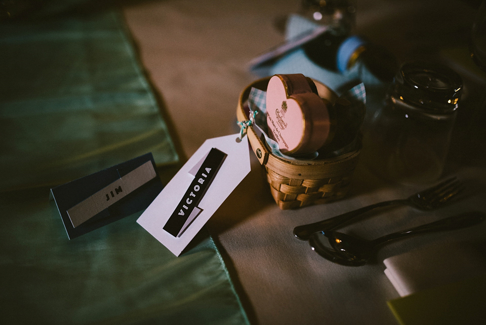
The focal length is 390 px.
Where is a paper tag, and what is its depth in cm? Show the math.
Pixel: (196, 191)
Opposite edges: (156, 238), (245, 137)
Size in pixels = sqrt((245 - 156)**2 + (238 - 137)**2) = 135 px
Real size ~ 12.6 cm
Depth = focal length * real size / size in pixels = 390 * 12.6 / 135 = 36.4 cm
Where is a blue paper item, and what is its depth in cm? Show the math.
Pixel: (107, 195)
Opposite edges: (56, 213), (157, 174)
Size in pixels = sqrt((157 - 56)**2 + (213 - 174)**2) = 108 px
Real size ~ 10.1 cm
Depth = focal length * real size / size in pixels = 390 * 10.1 / 108 = 36.5 cm
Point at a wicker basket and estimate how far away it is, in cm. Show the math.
Pixel: (299, 172)
Opposite edges: (236, 115), (337, 199)
Size in pixels = sqrt((337 - 236)**2 + (199 - 115)**2) = 131 px
Real size ~ 11.7 cm
Depth = focal length * real size / size in pixels = 390 * 11.7 / 131 = 34.8 cm
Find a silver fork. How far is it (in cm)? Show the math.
Pixel: (415, 201)
Opposite edges: (293, 233), (460, 187)
Size in pixels = sqrt((460 - 293)**2 + (233 - 187)**2) = 173 px
Real size ~ 17.7 cm
Depth = focal length * real size / size in pixels = 390 * 17.7 / 173 = 39.9 cm
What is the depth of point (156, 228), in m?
0.357
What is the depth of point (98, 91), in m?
0.515
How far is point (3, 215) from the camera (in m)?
0.362
